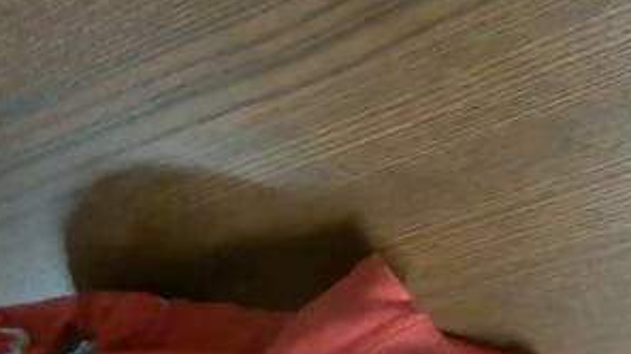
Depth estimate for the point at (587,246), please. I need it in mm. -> 246 millimeters
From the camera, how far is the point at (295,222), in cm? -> 27 centimeters
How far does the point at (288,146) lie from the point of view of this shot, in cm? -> 26 centimeters
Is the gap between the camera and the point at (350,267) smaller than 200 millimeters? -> No
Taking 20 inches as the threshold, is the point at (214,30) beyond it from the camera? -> No
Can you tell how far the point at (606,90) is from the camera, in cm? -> 21 centimeters
